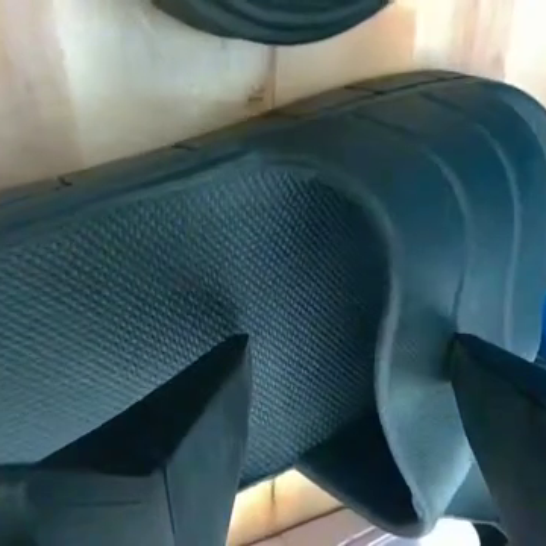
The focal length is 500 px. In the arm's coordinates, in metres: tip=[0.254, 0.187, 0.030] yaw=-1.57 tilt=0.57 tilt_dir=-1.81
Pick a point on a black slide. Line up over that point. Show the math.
Black slide: pixel (345, 229)
Where the gripper would land: (365, 352)
Gap right in the picture ~ 0.011 m (measured in the arm's xy plane; from this camera angle, the point appears left of the landing spot)
Gap up in the picture ~ 0.018 m
Picture right, in the arm's axes = (cos(yaw), sin(yaw)) = (cos(-1.57), sin(-1.57)) = (0.001, -1.000)
Picture up, in the arm's axes = (-sin(yaw), cos(yaw)) = (1.000, 0.001)
Move = gap right * picture right + gap up * picture up = 0.011 * (0.001, -1.000) + 0.018 * (1.000, 0.001) = (0.018, -0.011) m
Target = tip + move = (0.254, 0.187) + (0.018, -0.011) = (0.272, 0.176) m
Distance to move = sqrt(0.018**2 + (-0.011)**2) = 0.021 m
Lined up before the move (within 0.02 m)? 0.021 >= 0.02, so no
